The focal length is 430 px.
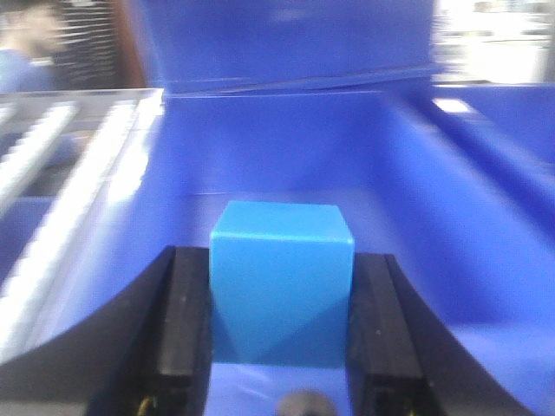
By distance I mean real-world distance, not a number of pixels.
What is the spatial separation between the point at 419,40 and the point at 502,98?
16.0cm

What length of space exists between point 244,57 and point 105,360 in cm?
58.6

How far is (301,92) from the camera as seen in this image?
0.638 metres

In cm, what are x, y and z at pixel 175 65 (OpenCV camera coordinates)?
(-12.9, -17.4, 61.1)

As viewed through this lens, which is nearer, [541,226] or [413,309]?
[413,309]

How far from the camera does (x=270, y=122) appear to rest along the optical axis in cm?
64.5

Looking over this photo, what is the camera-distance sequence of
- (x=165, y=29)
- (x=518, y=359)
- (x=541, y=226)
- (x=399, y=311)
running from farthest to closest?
(x=165, y=29), (x=541, y=226), (x=518, y=359), (x=399, y=311)

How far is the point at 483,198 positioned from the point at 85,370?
40.7 centimetres

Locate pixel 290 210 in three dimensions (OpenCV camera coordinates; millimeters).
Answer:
(7, 7, 126)

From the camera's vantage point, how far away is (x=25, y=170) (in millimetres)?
807

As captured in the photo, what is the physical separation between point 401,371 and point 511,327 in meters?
0.340

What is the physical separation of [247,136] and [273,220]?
546 millimetres

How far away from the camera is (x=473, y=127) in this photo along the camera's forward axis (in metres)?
0.537

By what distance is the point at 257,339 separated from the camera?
114 mm

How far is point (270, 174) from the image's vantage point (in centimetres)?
68.3

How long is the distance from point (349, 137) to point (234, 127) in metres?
0.176

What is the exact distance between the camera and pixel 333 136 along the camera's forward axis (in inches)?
25.98

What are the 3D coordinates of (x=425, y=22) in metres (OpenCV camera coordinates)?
(0.228, -0.237, 0.621)

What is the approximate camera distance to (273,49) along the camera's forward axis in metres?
0.612

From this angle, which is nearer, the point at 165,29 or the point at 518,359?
the point at 518,359

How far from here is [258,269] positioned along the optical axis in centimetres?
10.6

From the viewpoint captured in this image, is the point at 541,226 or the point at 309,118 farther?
the point at 309,118

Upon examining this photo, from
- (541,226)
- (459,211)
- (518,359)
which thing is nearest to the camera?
(518,359)
